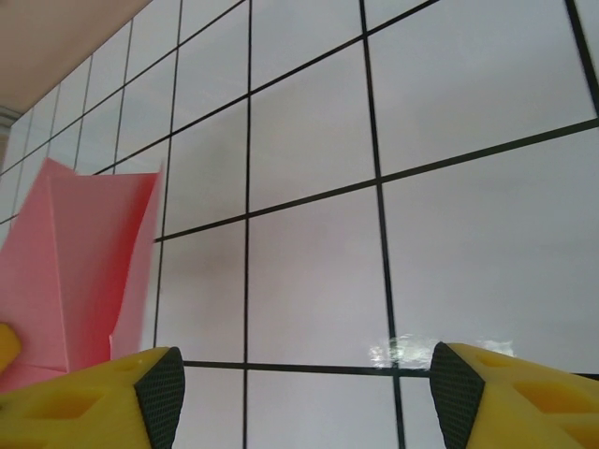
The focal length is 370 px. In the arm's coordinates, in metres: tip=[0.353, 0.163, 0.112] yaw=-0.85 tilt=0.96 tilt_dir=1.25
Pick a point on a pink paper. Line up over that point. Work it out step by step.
Pink paper: pixel (76, 254)
Going straight down, the gripper lands at: (434, 357)
Error right in the image ≈ -0.100 m
Error up in the image ≈ 0.041 m
Image right, in the arm's axes = (cos(yaw), sin(yaw)) = (cos(-0.85), sin(-0.85)) = (0.660, -0.751)
Image up, in the arm's axes = (-sin(yaw), cos(yaw)) = (0.751, 0.660)
Move = error right · image right + error up · image up = -0.100 · (0.660, -0.751) + 0.041 · (0.751, 0.660) = (-0.035, 0.102) m
Target = tip + move = (0.353, 0.163) + (-0.035, 0.102) = (0.318, 0.265) m
Distance to move = √((-0.035)² + 0.102²) = 0.108 m
Lined up before the move (within 0.02 m)? 0.108 ≥ 0.02, so no
